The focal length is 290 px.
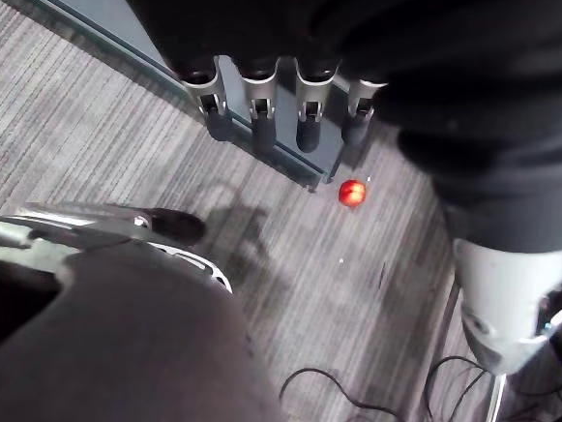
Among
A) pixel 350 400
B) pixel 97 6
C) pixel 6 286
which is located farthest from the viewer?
pixel 350 400

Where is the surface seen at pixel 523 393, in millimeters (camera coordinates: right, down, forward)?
(689, 518, 785)

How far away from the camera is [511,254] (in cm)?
7.5

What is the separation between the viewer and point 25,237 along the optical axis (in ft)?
0.340

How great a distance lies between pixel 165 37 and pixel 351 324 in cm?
68.3

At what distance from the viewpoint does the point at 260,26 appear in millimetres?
73

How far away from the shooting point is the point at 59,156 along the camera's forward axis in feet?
1.718

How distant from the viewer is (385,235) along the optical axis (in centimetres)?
69.8

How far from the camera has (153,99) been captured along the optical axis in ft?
1.859

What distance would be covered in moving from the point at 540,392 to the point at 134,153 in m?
1.227

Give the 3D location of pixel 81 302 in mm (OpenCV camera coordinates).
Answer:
(-63, 29, 96)

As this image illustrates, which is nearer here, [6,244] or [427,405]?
[6,244]

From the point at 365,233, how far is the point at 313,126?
0.561m

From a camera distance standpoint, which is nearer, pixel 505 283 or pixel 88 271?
pixel 505 283

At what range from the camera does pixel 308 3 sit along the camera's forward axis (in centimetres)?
6.1

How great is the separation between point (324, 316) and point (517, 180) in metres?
0.634

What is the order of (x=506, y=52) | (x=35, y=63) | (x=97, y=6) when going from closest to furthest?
(x=506, y=52)
(x=97, y=6)
(x=35, y=63)

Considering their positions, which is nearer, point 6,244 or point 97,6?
point 6,244

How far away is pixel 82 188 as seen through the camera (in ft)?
1.741

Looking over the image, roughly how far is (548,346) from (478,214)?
1127 millimetres

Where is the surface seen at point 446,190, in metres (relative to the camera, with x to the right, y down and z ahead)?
(0.042, -0.005, 0.072)

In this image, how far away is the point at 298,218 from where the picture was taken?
635 mm

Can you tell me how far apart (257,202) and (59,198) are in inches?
13.43
